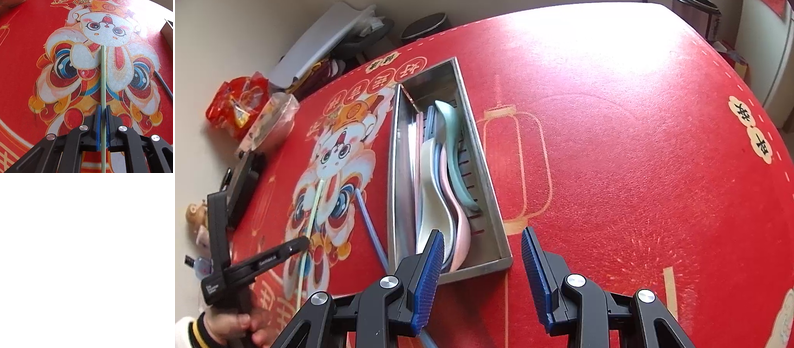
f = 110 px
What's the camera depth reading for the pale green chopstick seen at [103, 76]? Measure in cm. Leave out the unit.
14.4
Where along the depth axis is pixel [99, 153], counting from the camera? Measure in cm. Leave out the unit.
11.3
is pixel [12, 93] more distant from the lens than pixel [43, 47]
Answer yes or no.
No.
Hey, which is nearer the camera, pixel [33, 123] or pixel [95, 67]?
pixel [33, 123]
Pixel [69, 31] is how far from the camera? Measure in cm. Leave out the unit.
17.8
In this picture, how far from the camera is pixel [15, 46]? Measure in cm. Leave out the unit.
16.4
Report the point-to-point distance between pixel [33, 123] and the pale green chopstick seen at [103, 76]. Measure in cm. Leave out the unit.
11.5
